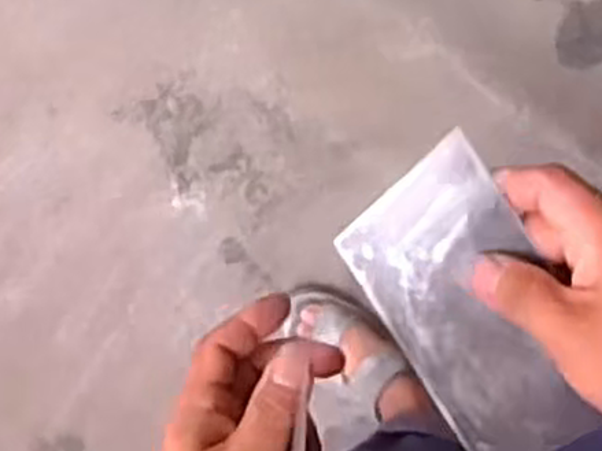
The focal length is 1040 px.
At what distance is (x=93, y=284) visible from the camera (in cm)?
140.9

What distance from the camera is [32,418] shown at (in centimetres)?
148.2

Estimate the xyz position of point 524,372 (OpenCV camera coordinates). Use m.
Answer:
(0.097, 0.064, 0.455)

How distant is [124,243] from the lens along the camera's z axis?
54.48 inches

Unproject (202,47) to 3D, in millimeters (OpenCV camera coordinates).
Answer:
(-123, -221, 1290)

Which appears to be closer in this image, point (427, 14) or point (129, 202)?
point (427, 14)

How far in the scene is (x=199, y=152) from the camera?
1.326 m

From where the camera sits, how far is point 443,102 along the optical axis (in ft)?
4.099

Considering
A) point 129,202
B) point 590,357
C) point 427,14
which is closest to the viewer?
point 590,357

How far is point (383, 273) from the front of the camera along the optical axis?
0.467m

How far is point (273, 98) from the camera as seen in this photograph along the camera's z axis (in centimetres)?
129.1

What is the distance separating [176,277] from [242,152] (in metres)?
0.196

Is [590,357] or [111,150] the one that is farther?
[111,150]

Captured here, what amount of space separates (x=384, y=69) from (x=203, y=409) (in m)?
0.861

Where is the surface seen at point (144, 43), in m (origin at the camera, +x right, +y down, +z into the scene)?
(-0.197, -0.230, 1.305)

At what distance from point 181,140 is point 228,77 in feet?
0.342

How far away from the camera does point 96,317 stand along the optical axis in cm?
141.8

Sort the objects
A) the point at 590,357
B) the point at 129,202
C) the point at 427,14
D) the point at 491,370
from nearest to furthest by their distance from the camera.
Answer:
1. the point at 590,357
2. the point at 491,370
3. the point at 427,14
4. the point at 129,202

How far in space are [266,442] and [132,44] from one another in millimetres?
944

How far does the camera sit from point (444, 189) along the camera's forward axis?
18.03 inches

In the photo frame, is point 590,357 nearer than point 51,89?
Yes

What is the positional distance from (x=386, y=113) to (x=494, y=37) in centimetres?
15.5

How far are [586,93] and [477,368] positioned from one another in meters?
0.875
